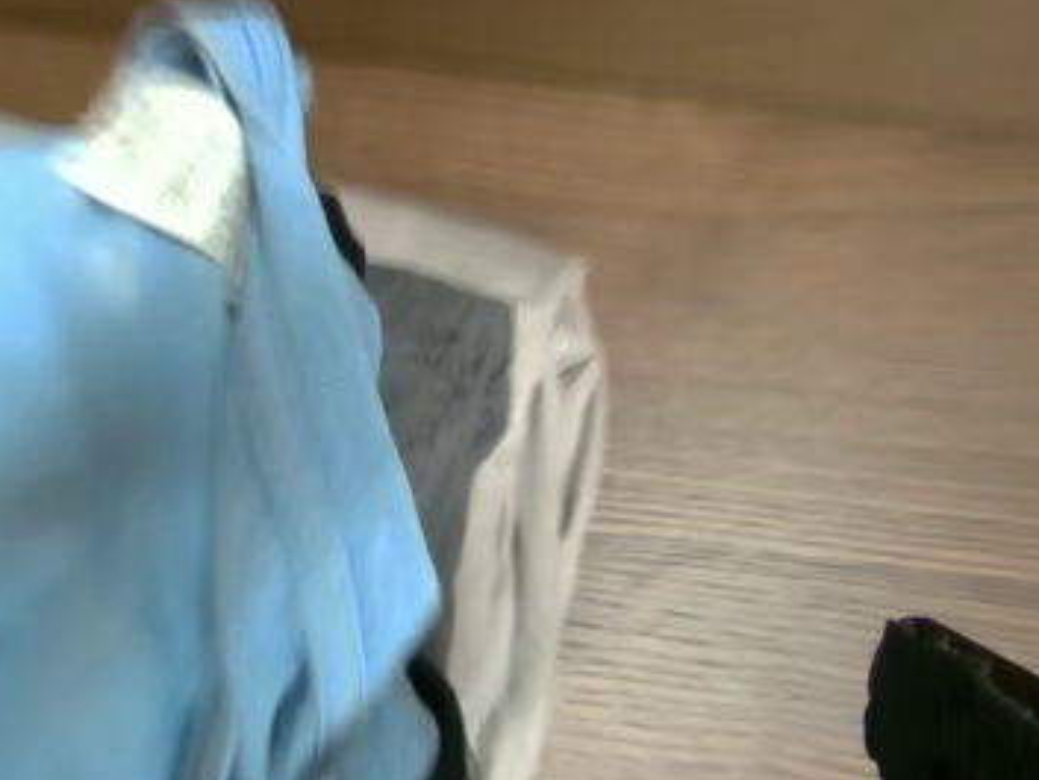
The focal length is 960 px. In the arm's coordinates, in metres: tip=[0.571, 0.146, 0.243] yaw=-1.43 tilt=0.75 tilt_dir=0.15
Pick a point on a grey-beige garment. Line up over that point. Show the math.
Grey-beige garment: at (490, 384)
Spot straight below the gripper: (413, 634)
Gap right in the picture ≈ 0.020 m
Gap up in the picture ≈ 0.063 m
Picture right, in the arm's axes = (cos(yaw), sin(yaw)) = (cos(-1.43), sin(-1.43)) = (0.140, -0.990)
Picture up, in the arm's axes = (-sin(yaw), cos(yaw)) = (0.990, 0.140)
Move = gap right × picture right + gap up × picture up = 0.020 × (0.140, -0.990) + 0.063 × (0.990, 0.140) = (0.065, -0.011) m
Target = tip + move = (0.571, 0.146) + (0.065, -0.011) = (0.636, 0.135) m
Length of the move = √(0.065² + (-0.011)²) = 0.066 m
Already lined up (within 0.02 m)? 0.066 ≥ 0.02, so no
